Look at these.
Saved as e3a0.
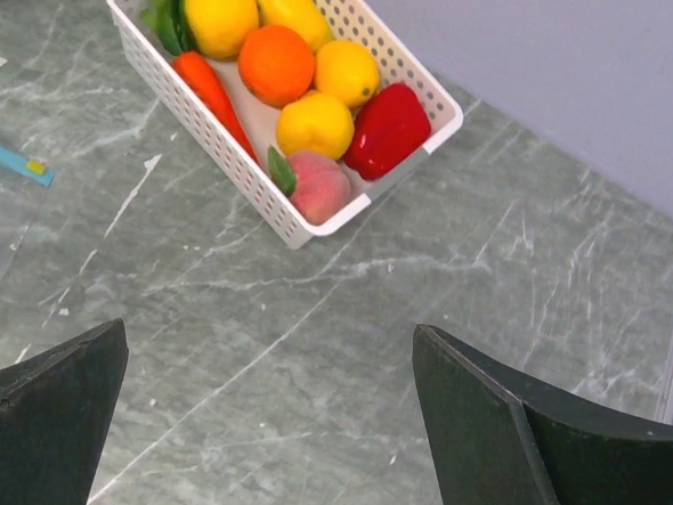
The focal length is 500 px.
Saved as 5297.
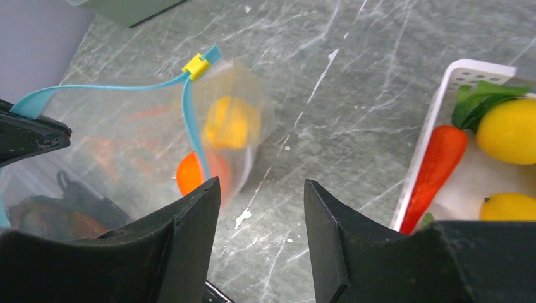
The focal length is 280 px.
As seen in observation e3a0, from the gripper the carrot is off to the left.
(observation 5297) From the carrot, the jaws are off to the left as seen in the photo.
